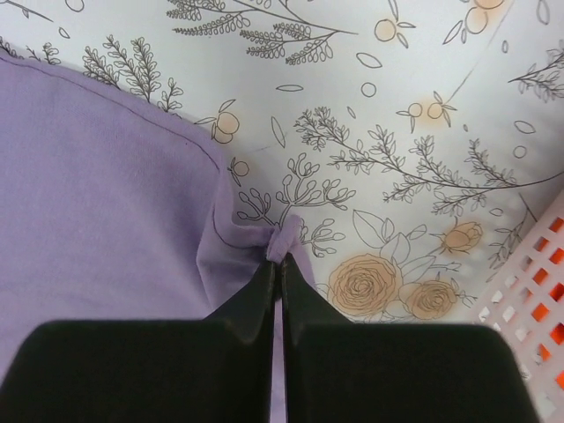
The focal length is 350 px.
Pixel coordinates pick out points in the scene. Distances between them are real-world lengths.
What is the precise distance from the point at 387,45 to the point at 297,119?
4.6 cm

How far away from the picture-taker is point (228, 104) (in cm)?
14.4

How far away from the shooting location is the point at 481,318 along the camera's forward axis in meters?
0.174

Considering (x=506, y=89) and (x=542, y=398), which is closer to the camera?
(x=542, y=398)

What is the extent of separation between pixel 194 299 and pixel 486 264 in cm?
15.5

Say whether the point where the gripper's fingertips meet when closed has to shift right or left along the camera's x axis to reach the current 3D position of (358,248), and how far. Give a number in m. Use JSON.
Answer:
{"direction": "right", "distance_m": 0.040}

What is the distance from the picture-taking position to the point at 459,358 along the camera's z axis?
0.032 m

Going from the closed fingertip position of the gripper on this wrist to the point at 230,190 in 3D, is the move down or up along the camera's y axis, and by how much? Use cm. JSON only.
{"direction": "up", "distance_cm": 3.0}

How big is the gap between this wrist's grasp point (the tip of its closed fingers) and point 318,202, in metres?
0.035

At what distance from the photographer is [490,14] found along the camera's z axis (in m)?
0.137

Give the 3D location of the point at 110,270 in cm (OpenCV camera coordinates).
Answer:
(-8.4, 2.7, 16.8)

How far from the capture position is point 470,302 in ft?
0.632

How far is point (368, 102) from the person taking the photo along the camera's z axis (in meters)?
0.147

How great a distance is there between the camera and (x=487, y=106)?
0.151m

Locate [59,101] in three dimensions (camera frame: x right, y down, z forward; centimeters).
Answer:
(-9.0, -4.6, 13.8)

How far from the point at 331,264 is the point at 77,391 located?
0.506 feet

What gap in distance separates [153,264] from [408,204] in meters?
0.126

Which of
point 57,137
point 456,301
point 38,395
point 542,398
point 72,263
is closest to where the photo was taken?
point 38,395

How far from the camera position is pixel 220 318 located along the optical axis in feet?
0.259

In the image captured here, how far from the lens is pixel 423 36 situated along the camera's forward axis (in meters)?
0.138

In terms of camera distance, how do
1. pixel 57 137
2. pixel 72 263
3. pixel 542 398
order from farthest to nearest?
pixel 72 263 > pixel 57 137 > pixel 542 398

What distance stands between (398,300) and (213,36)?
157 millimetres

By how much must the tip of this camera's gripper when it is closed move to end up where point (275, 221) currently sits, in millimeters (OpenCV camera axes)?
(-2, -16, 17)

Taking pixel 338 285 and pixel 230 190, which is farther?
pixel 338 285

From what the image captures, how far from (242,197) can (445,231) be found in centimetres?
10.3

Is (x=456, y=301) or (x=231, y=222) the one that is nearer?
(x=231, y=222)

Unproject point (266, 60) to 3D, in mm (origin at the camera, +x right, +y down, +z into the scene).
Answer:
(-6, -62, 138)
